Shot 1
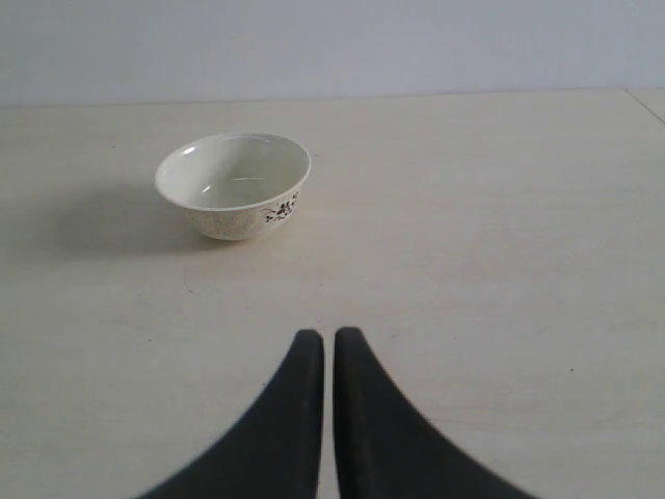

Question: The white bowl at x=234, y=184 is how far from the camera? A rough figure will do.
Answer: About 47 cm

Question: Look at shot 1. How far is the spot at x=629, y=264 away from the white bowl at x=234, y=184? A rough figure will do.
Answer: About 33 cm

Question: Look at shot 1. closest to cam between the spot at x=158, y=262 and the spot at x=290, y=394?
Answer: The spot at x=290, y=394

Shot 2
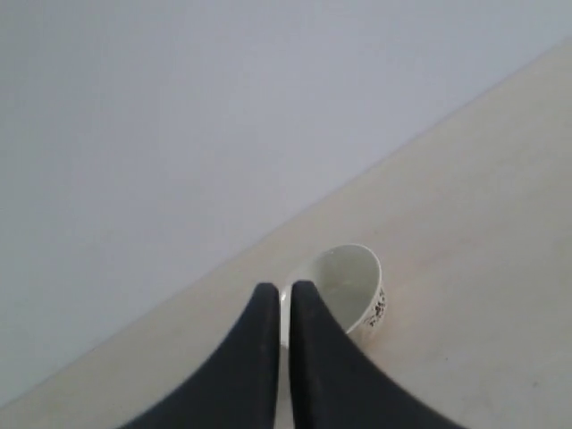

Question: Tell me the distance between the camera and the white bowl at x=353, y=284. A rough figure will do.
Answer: About 48 cm

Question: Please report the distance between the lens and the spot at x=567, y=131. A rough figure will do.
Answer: About 48 cm

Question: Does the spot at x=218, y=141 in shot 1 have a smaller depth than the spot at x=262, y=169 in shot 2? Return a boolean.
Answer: True

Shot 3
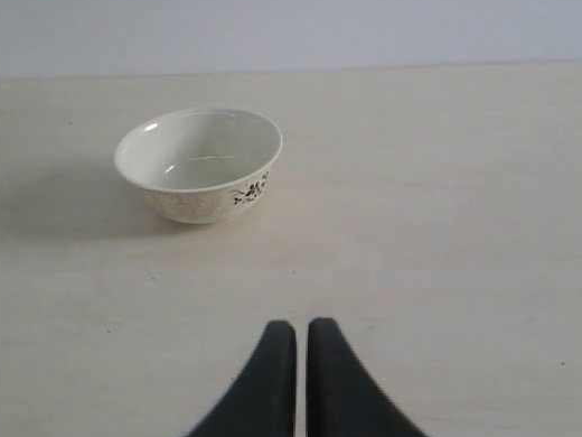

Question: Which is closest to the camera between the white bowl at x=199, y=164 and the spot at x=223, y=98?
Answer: The white bowl at x=199, y=164

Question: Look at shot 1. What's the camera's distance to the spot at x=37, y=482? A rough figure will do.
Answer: About 27 cm

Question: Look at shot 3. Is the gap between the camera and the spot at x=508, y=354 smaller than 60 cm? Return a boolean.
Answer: True

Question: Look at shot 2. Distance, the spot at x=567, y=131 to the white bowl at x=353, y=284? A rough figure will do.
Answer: About 28 cm

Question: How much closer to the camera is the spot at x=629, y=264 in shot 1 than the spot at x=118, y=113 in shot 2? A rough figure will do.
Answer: 21 cm

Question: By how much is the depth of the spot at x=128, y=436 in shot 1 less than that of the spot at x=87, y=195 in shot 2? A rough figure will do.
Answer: 37 cm

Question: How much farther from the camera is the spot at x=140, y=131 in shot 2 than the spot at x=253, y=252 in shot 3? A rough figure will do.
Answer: 22 cm

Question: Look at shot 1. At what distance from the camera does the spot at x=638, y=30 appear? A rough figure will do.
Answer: About 63 cm

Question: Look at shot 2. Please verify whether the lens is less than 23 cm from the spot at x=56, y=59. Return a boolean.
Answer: False

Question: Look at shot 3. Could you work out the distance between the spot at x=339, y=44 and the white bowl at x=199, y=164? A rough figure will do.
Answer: About 27 cm

